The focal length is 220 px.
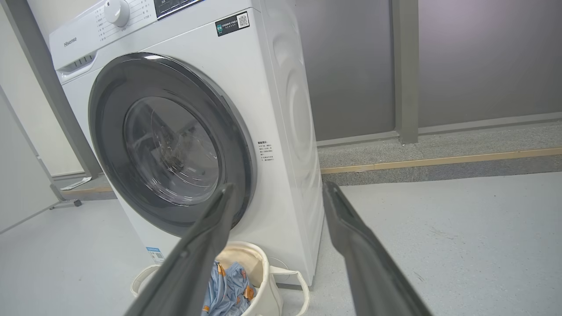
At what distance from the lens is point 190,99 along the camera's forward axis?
1.533ft

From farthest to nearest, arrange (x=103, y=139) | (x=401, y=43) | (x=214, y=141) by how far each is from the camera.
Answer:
(x=401, y=43), (x=103, y=139), (x=214, y=141)

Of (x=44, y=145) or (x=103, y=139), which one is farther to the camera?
(x=44, y=145)

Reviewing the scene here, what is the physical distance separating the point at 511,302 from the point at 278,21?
0.914 m

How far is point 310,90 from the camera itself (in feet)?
4.222

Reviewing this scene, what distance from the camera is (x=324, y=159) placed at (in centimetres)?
123.4

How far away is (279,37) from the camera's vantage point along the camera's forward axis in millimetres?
516

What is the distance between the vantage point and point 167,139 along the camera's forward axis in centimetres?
59.9

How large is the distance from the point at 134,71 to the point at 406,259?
931 mm

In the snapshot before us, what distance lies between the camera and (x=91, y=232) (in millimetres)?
1314

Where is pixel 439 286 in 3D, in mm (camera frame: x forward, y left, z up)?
(580, -450, -364)

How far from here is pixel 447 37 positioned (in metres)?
1.053

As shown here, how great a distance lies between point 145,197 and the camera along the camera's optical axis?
63.8 centimetres

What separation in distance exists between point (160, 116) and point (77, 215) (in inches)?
66.93

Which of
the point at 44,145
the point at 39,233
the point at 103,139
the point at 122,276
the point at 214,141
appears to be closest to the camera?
the point at 214,141

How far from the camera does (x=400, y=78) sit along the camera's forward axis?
1.123m

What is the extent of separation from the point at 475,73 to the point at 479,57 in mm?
79

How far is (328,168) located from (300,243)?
0.645 metres

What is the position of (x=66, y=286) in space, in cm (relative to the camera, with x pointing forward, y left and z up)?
(89.7, 92.6, -57.0)

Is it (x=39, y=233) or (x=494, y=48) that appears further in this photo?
(x=39, y=233)

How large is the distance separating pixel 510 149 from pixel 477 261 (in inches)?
25.56

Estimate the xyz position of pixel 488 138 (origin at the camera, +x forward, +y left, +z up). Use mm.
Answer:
(1068, -1080, 93)

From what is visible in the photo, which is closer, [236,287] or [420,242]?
[236,287]
